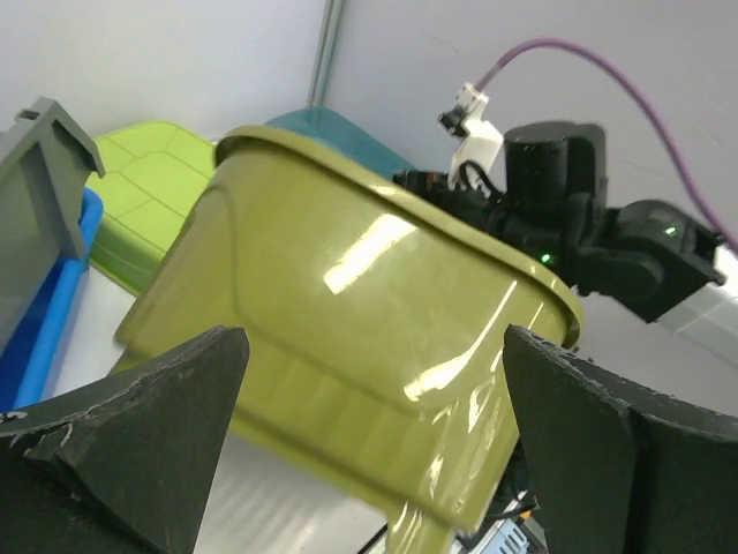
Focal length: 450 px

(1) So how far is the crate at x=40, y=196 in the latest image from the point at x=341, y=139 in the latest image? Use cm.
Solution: 61.7 cm
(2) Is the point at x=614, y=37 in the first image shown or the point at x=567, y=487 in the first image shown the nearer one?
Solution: The point at x=567, y=487 in the first image shown
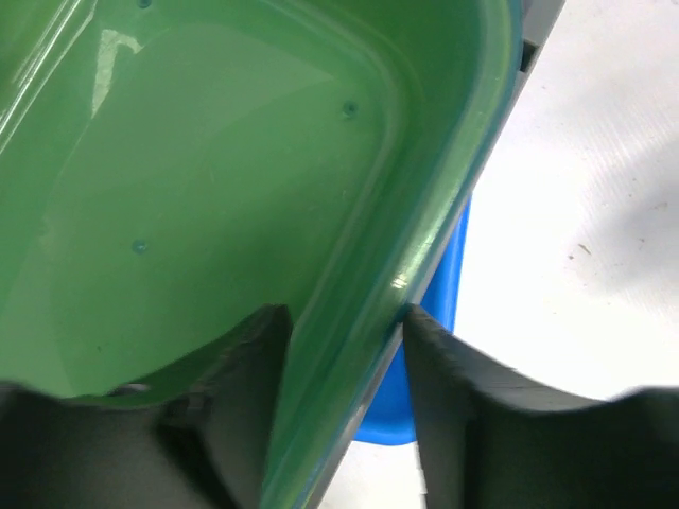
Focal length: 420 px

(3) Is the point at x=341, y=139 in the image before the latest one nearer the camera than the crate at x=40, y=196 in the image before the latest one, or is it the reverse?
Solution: The crate at x=40, y=196 in the image before the latest one
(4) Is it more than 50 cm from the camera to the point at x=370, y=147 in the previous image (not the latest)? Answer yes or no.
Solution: Yes
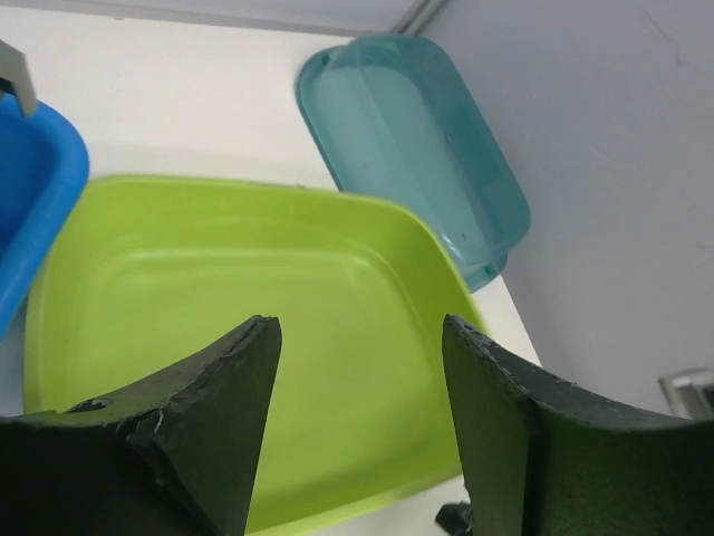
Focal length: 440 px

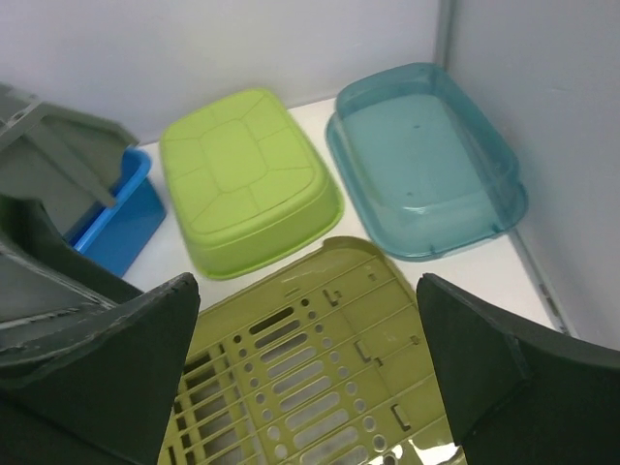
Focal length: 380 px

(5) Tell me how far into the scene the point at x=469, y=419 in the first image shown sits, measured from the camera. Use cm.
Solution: 20.9 cm
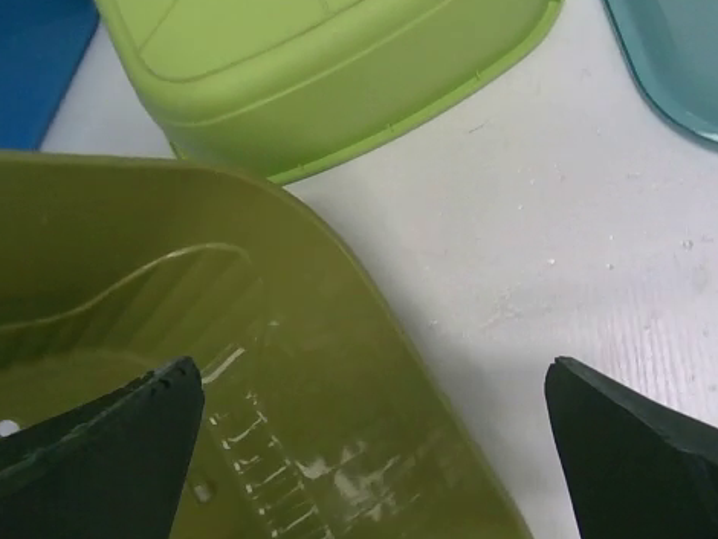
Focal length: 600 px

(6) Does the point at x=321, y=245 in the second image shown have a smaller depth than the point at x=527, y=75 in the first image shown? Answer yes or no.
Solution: Yes
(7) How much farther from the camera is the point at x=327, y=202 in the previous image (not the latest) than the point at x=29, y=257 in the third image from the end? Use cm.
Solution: 34.3 cm
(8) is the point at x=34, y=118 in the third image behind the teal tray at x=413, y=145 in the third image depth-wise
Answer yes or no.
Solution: No
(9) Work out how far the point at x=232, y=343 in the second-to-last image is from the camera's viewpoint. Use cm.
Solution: 37.8 cm
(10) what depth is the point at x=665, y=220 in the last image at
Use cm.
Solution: 31.2 cm
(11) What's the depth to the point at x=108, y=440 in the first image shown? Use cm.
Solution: 7.7 cm
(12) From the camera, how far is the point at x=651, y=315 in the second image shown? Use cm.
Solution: 42.1 cm
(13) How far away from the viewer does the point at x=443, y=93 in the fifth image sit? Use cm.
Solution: 35.1 cm
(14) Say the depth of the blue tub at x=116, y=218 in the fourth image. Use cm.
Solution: 56.0 cm
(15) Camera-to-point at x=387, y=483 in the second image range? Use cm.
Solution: 45.2 cm
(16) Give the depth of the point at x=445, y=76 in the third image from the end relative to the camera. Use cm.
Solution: 62.6 cm
